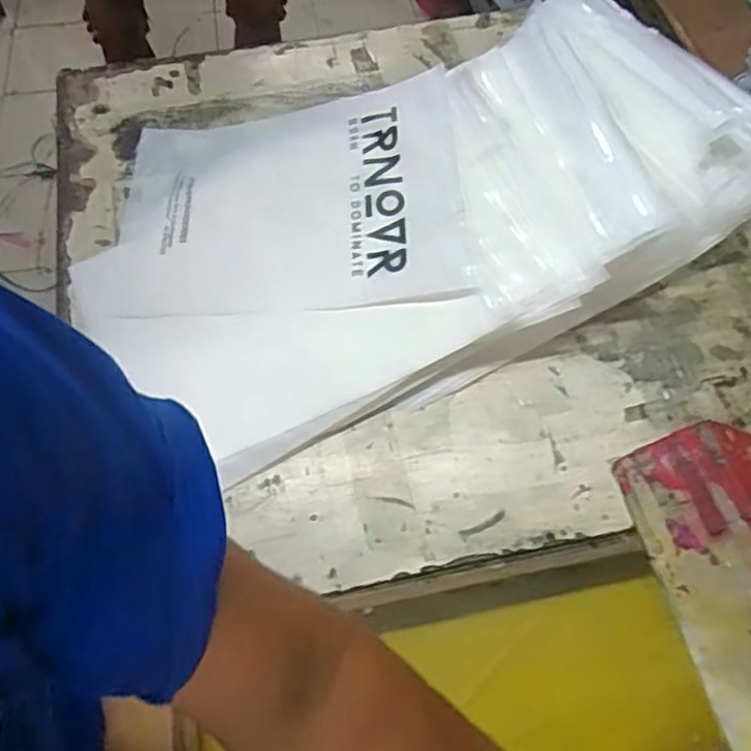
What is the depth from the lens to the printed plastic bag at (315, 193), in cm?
72.1
